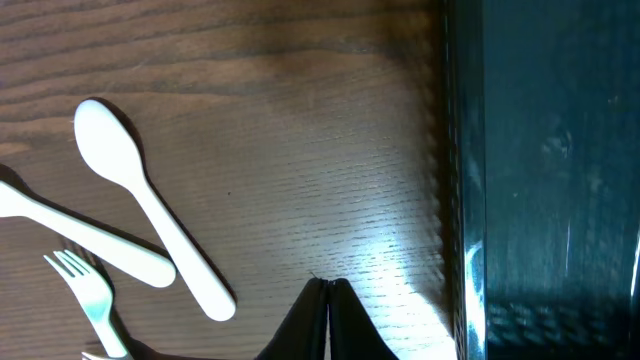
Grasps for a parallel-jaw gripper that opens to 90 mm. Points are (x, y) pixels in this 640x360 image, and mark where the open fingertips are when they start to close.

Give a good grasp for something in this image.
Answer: [[85, 173], [145, 121]]

